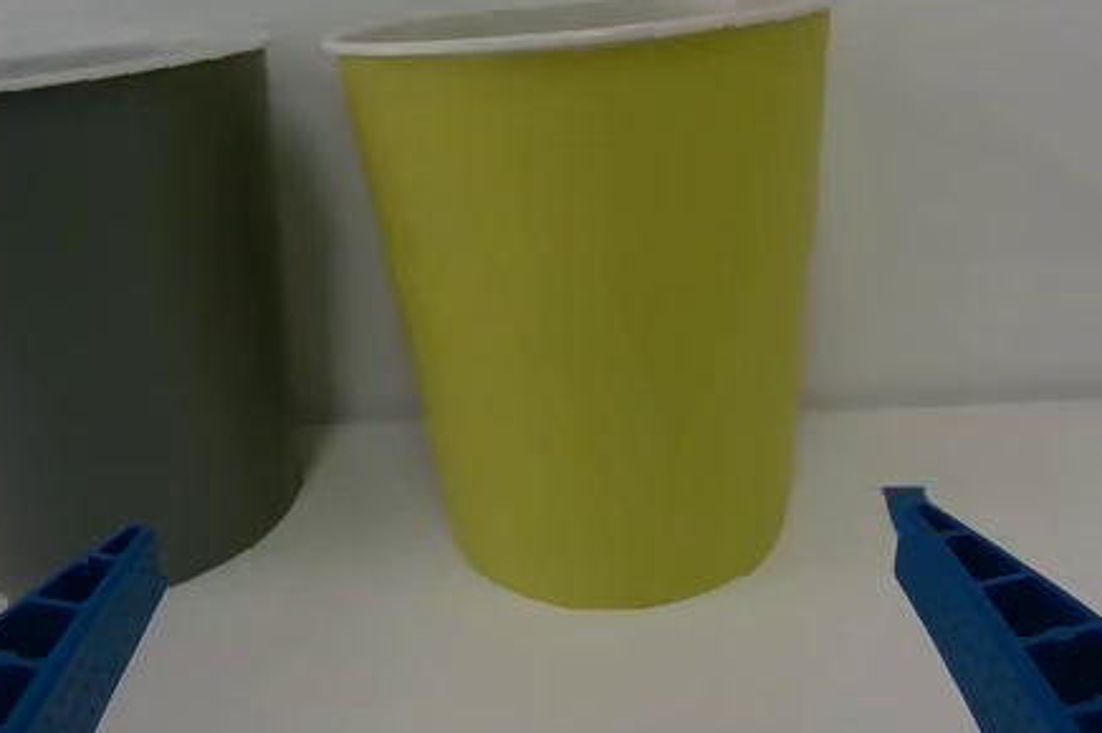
Tell me the width of the light green bin at pixel (x=587, y=307) in the real world. -> About 6.3 inches.
In this picture, how far from the camera is the gray bin at pixel (x=97, y=307)? -> About 15.4 inches.
Give the true size of the light green bin at pixel (x=587, y=307) along its longest axis. -> About 11.0 inches.
